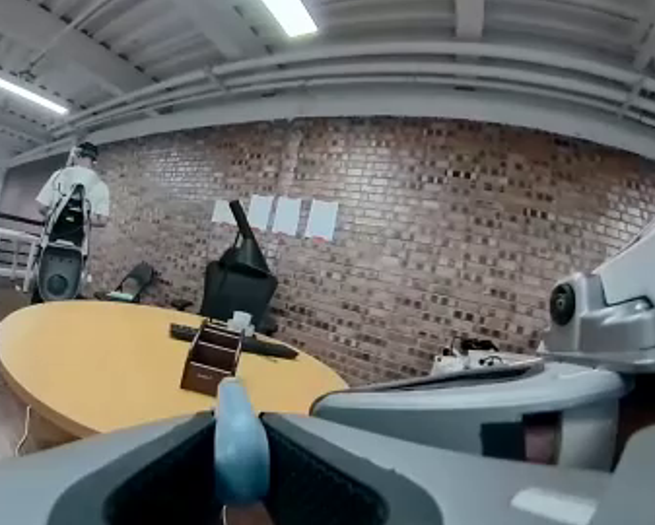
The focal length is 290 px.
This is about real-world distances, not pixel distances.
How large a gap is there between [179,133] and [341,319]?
2.662 metres

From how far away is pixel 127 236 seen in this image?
2.869 m

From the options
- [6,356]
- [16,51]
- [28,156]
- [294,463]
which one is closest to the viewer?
[294,463]

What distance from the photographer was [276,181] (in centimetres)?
245.8

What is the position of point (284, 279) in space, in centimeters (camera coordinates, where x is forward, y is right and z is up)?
(232.1, -33.3, -13.1)

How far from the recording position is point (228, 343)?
0.614m

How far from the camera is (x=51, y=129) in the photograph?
3.092m

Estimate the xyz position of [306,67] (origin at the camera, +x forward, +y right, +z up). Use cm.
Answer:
(209.7, -8.9, 152.7)

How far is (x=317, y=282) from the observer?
2.246 metres

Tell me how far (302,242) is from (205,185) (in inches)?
47.19

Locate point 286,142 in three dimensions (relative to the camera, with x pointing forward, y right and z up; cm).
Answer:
(248.8, -32.1, 105.6)

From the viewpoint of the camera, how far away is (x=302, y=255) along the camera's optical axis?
2310mm

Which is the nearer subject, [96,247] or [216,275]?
[216,275]

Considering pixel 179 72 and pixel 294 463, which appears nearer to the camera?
pixel 294 463

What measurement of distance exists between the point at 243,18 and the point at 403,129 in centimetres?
156.6

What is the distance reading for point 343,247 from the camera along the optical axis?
2236mm

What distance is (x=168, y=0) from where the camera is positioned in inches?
66.22

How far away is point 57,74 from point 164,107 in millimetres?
1589

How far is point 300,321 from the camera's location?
2231 mm

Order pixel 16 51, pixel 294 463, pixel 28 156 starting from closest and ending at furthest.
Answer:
pixel 294 463 < pixel 16 51 < pixel 28 156

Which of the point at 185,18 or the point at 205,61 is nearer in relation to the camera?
the point at 185,18

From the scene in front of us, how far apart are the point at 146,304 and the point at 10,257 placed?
8.084 ft

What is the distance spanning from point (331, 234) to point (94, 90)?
3.687 metres
